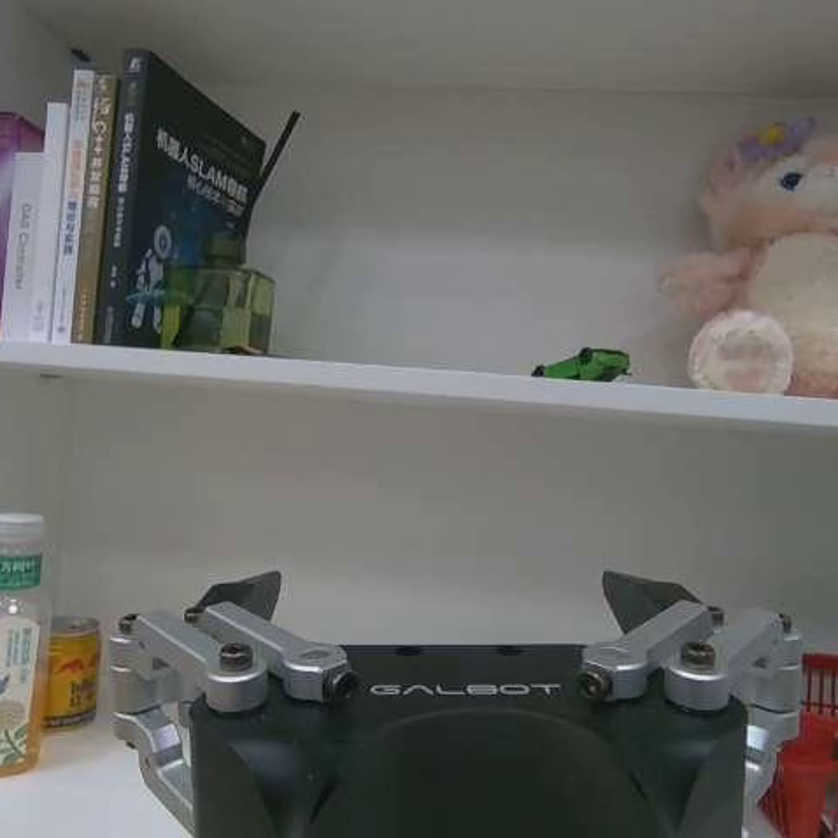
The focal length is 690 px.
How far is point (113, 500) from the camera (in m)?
0.77
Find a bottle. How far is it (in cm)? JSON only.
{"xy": [9, 617], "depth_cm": 53.9}
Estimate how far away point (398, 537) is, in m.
0.73
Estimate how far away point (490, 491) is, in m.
0.72
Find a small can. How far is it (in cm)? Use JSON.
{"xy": [76, 635], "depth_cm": 63.0}
